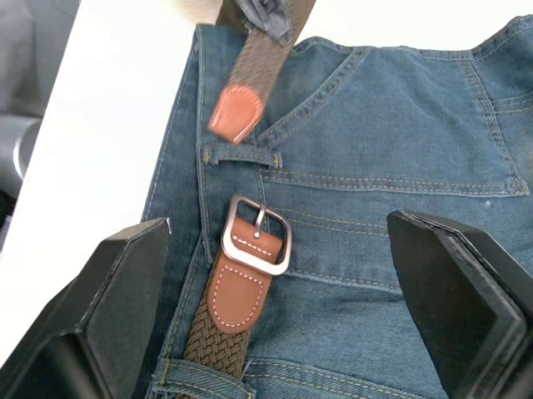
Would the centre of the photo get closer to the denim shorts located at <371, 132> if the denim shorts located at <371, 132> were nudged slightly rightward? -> no
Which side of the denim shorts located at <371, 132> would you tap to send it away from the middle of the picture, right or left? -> left
